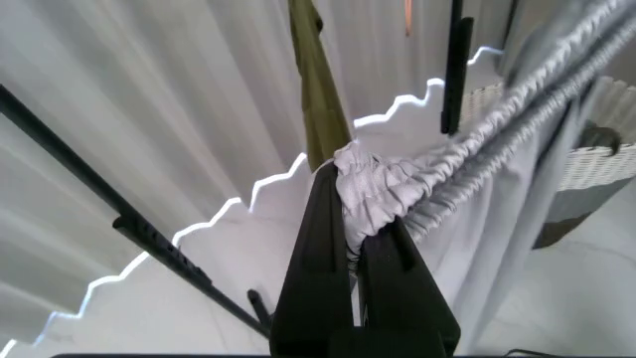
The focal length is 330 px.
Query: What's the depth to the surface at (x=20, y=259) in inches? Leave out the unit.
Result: 43.3
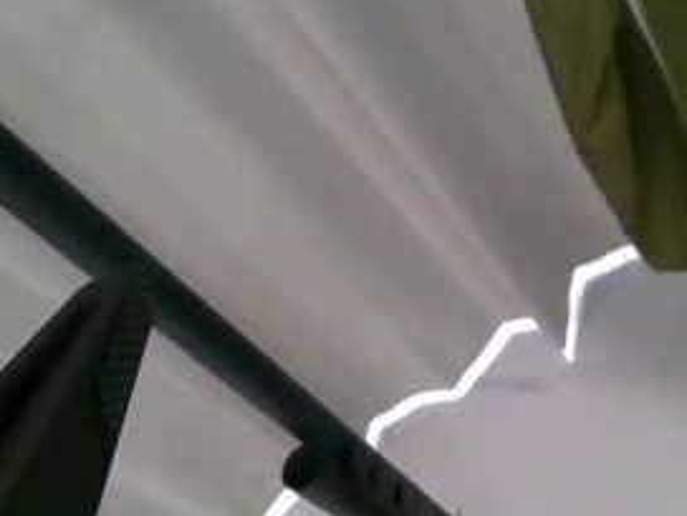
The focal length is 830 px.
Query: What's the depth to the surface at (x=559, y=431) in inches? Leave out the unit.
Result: 46.3
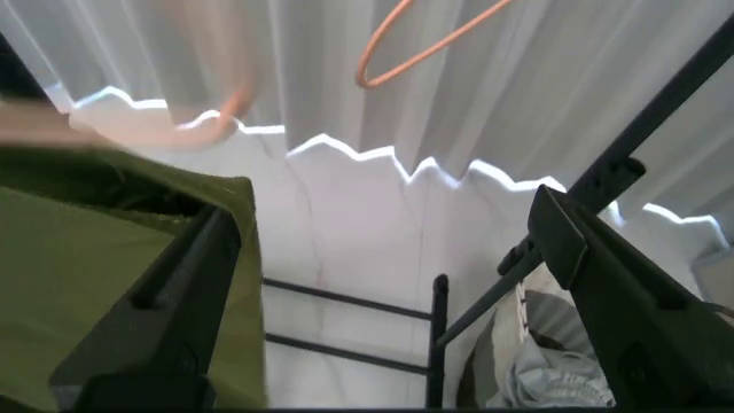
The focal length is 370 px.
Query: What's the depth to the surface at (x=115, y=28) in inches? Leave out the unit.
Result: 44.2
